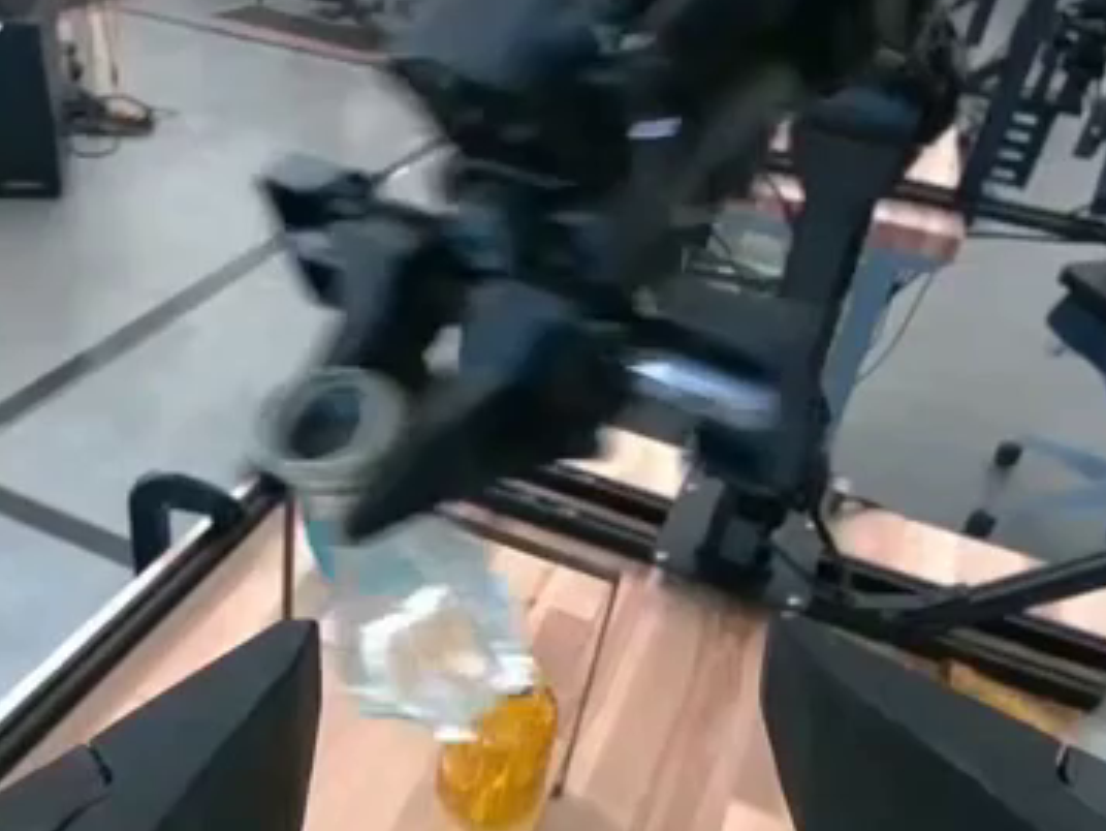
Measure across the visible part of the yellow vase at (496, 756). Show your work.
True span: about 5.5 cm
Edges: (445, 748), (546, 765)
Span in the image = sqrt((546 - 445)^2 + (765 - 748)^2) = 102 px
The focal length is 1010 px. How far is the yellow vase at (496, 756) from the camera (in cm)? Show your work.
Distance from the camera = focal length * true span / span in the image = 1010 * 5.5 / 102 = 54.5 cm
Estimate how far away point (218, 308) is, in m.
2.98
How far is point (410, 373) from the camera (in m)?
0.28
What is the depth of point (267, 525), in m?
0.82
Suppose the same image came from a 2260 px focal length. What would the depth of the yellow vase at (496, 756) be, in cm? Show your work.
Distance from the camera = focal length * true span / span in the image = 2260 * 5.5 / 102 = 121.9 cm
